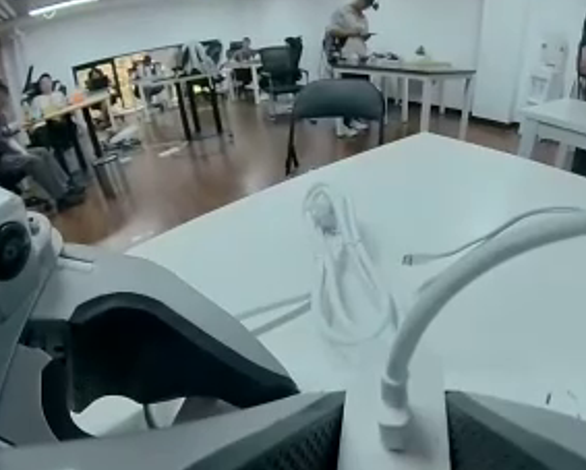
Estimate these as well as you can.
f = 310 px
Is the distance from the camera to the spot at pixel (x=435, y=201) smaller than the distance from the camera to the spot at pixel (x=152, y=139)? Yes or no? yes
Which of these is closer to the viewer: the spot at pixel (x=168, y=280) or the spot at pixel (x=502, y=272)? the spot at pixel (x=168, y=280)
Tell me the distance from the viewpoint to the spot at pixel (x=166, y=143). 165.1 inches
